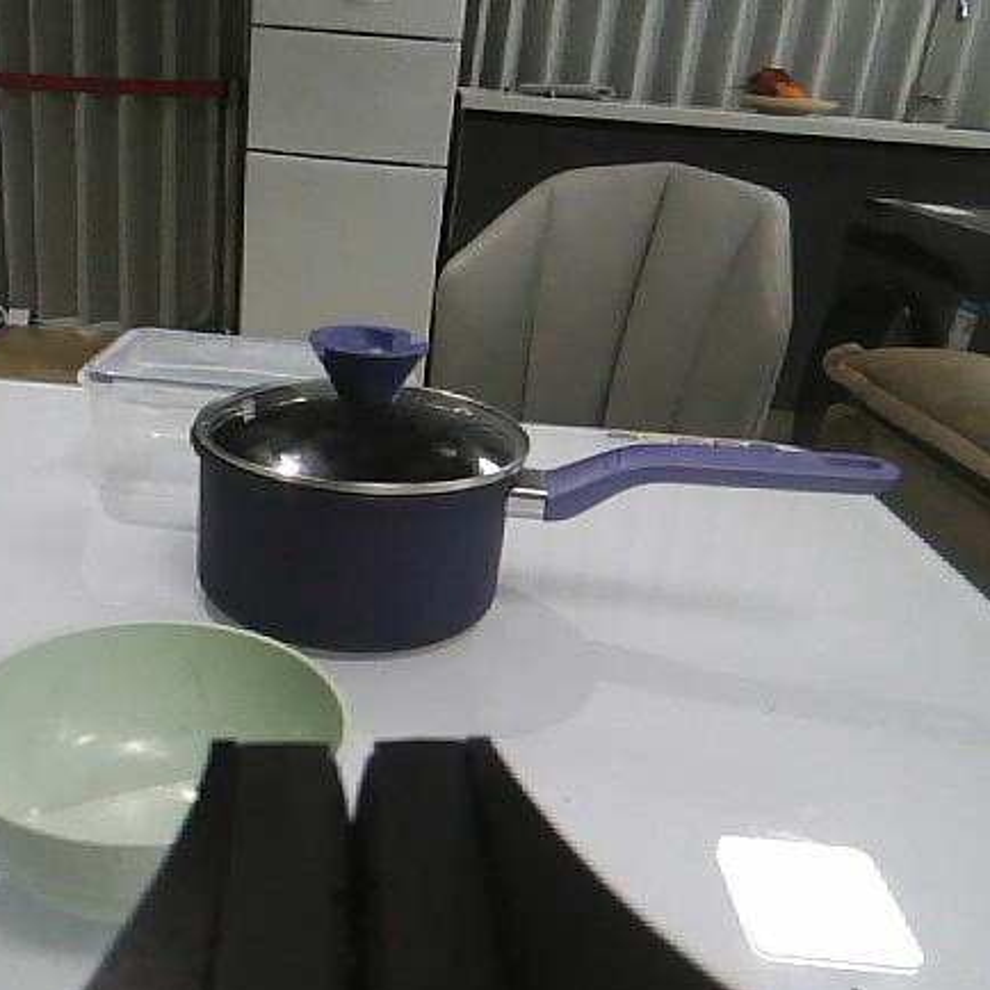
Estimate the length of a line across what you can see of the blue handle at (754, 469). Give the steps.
Real size ≈ 16.2 cm
Endpoints: (546, 486), (880, 459)
Apparent size = sqrt((880 - 546)^2 + (486 - 459)^2) = 335 px
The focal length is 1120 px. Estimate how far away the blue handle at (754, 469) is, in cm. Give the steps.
Distance = focal length * real size / apparent size = 1120 * 16.2 / 335 = 54.2 cm
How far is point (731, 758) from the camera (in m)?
0.491
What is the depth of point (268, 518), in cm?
52.9
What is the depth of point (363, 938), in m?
0.089
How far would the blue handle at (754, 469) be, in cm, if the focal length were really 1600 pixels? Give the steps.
Distance = focal length * real size / apparent size = 1600 * 16.2 / 335 = 77.4 cm
